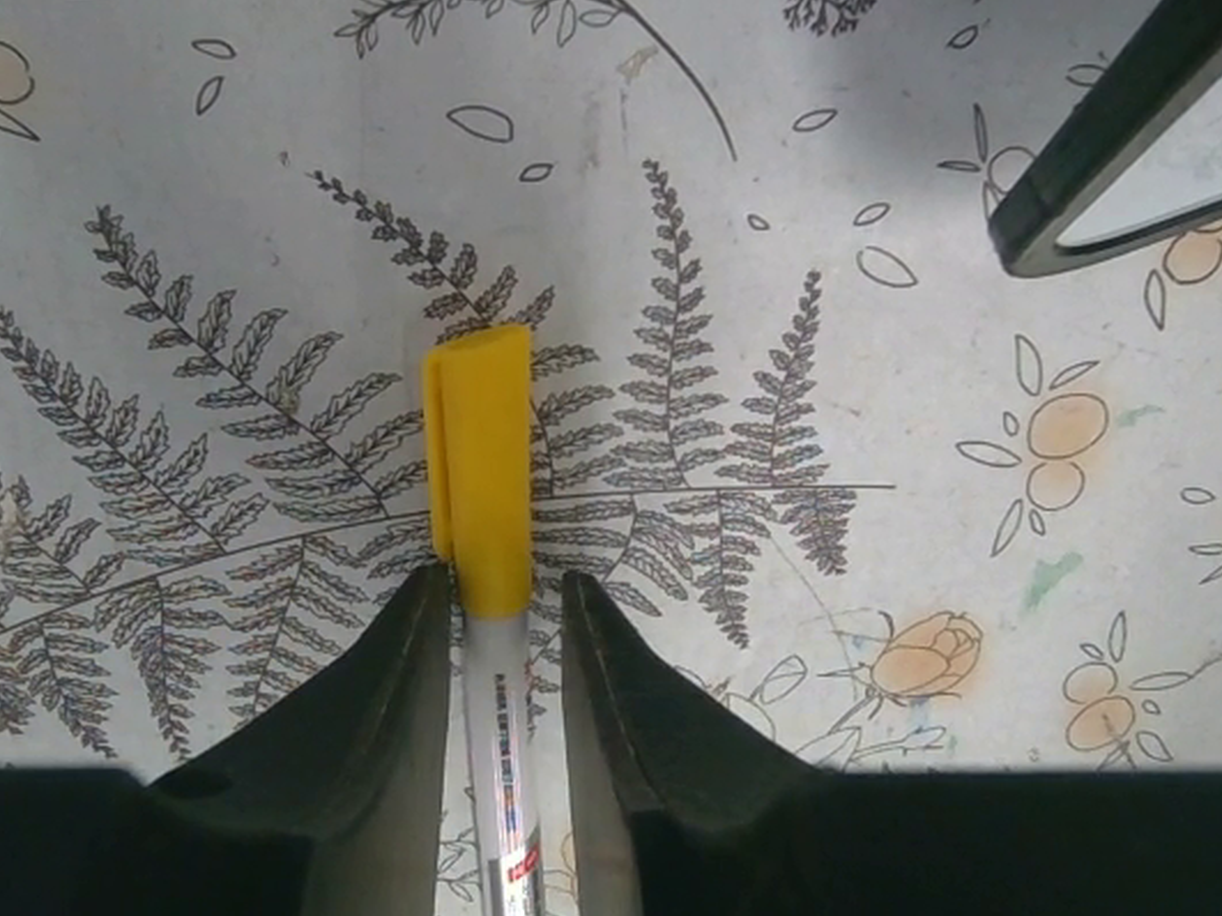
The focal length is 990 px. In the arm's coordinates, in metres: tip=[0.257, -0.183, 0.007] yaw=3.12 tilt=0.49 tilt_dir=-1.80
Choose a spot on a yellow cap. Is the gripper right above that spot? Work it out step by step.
Yellow cap: at (475, 364)
Going straight down, the gripper lands at: (510, 590)
Error right in the picture ≈ -0.005 m
Error up in the picture ≈ 0.037 m
Picture right, in the arm's axes = (cos(yaw), sin(yaw)) = (cos(3.12), sin(3.12)) = (-1.000, 0.022)
Picture up, in the arm's axes = (-sin(yaw), cos(yaw)) = (-0.022, -1.000)
Move = error right × picture right + error up × picture up = -0.005 × (-1.000, 0.022) + 0.037 × (-0.022, -1.000) = (0.004, -0.037) m
Goal = tip + move = (0.257, -0.183) + (0.004, -0.037) = (0.261, -0.220) m
Length of the move = √(0.004² + (-0.037)²) = 0.037 m
Lined up (within 0.02 m)? 0.037 ≥ 0.02, so no
